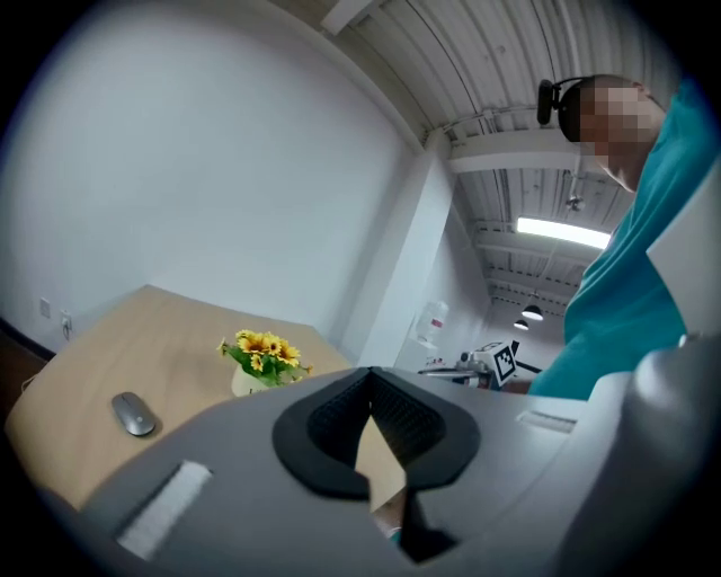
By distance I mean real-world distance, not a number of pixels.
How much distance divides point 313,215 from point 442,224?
1.220 meters

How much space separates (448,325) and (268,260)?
2.988 m

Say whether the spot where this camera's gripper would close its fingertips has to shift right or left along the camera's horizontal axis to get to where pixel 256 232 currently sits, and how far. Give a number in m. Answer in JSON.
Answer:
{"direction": "left", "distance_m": 0.587}

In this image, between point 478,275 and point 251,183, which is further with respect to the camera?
point 478,275

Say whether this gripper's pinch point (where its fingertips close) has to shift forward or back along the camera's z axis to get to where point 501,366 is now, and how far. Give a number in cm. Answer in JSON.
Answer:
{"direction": "forward", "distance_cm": 12.7}

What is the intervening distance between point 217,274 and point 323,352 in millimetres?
691

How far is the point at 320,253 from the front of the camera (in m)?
1.096

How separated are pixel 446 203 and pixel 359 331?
1.493 metres

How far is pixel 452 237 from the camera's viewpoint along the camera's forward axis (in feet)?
7.425

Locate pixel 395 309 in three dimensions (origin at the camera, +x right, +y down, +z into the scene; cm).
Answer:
(26.2, 18.3, 132.8)

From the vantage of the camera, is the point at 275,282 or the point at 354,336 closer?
the point at 275,282

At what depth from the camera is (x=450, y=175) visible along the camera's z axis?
1484mm

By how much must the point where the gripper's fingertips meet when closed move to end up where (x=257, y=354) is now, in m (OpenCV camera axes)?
(-0.239, 0.096, 0.214)

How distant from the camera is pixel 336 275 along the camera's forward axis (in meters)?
1.211

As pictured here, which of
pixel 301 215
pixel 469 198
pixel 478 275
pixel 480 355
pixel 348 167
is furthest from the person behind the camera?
pixel 478 275

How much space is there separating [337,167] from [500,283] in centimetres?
529.4

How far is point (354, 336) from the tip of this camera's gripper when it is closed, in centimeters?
123.3

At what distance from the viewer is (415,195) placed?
4.224 feet

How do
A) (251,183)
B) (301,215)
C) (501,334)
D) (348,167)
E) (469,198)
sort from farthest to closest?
(501,334) → (469,198) → (348,167) → (301,215) → (251,183)

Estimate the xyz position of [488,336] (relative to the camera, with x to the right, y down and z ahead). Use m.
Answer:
(3.793, 1.519, 4.367)

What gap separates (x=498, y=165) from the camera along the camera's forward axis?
110.1 centimetres

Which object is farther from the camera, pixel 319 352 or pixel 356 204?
pixel 356 204

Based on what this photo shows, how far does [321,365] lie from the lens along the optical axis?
0.688 metres

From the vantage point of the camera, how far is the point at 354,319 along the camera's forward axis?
1346 mm

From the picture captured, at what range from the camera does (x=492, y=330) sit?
4330 mm

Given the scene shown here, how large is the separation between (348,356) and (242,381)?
101.0cm

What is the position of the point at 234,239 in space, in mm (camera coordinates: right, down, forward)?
(-668, -245, 750)
